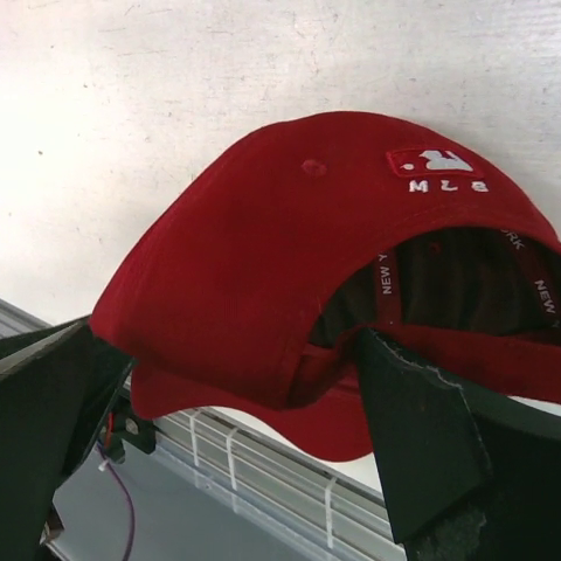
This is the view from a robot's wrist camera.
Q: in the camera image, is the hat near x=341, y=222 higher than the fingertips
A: yep
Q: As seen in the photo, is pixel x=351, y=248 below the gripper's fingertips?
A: nope
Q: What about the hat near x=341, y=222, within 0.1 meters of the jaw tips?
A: yep
